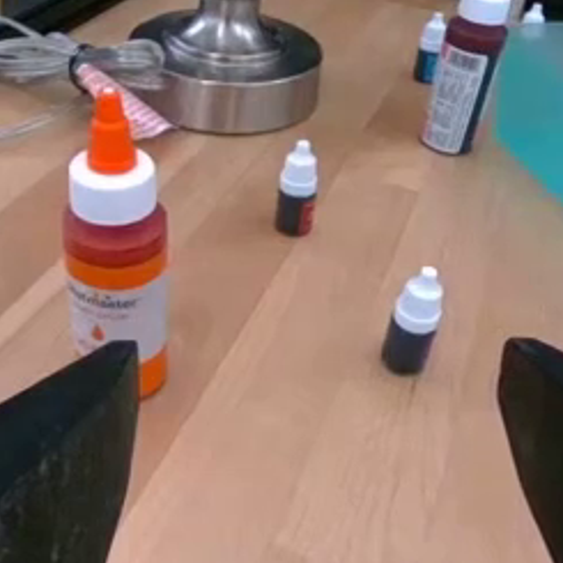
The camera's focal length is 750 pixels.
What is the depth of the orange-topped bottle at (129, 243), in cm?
24.0
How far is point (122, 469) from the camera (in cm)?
9.4
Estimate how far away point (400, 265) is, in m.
0.37
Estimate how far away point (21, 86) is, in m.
0.48
